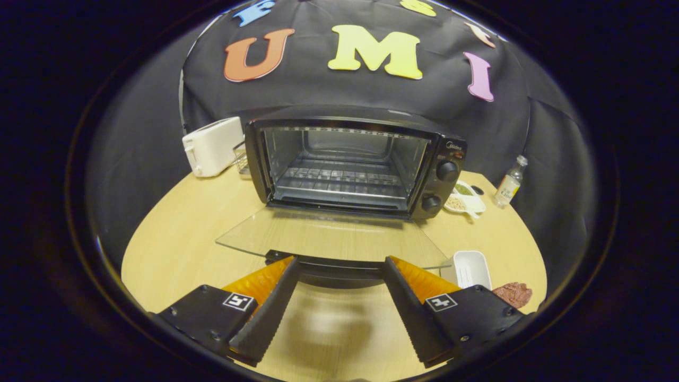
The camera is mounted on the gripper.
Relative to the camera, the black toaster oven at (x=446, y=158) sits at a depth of 21.6 cm.
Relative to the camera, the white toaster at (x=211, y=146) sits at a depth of 35.3 cm.
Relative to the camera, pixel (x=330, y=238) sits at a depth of 27.7 cm.
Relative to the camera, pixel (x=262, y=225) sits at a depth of 28.6 cm.
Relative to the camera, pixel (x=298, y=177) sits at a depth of 34.1 cm.
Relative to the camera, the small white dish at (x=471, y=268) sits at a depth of 20.0 cm.
